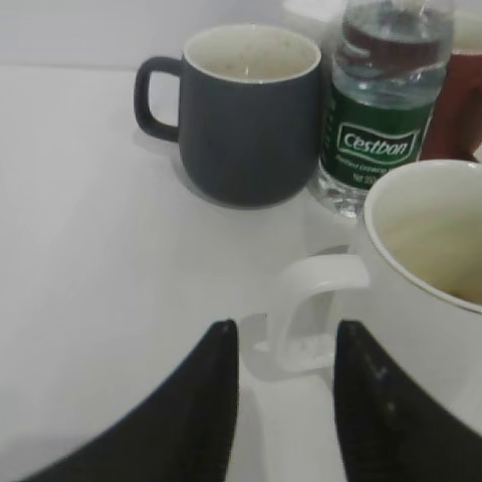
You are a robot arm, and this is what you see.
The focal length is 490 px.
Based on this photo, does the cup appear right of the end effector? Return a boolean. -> True
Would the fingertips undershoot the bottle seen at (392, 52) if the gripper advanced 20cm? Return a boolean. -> False
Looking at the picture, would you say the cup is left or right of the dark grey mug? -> Right.
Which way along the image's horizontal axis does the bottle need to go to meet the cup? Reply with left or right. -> Right.
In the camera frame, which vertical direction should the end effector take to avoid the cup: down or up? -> Down.
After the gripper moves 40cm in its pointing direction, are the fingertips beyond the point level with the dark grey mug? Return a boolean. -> True
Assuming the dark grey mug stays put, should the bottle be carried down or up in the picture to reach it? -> Down.
